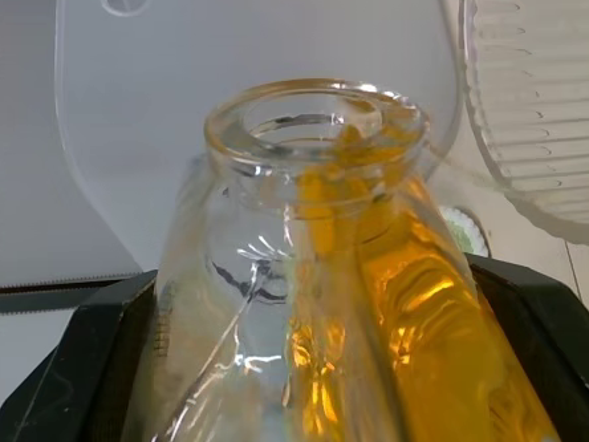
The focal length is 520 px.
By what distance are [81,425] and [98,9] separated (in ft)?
1.024

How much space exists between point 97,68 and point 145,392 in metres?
0.278

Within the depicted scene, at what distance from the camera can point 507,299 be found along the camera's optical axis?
7.6cm

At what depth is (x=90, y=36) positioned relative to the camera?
0.308 m

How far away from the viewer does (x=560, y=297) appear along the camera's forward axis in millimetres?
75

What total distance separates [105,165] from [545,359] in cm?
28.9

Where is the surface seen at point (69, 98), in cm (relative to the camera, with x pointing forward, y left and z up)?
(29.9, 13.2, 7.1)

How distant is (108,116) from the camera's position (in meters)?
0.300

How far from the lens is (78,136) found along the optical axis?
0.986 feet

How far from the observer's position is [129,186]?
33.7cm

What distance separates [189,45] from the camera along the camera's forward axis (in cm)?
30.9

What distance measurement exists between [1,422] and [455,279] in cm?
6.4

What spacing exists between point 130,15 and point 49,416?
0.993 ft

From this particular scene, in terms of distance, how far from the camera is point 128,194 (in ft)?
1.143

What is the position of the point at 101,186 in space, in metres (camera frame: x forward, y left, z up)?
(0.331, 0.125, 0.022)

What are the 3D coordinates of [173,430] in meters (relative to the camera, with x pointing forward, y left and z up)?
(0.063, 0.015, -0.026)

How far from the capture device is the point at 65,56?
0.996ft
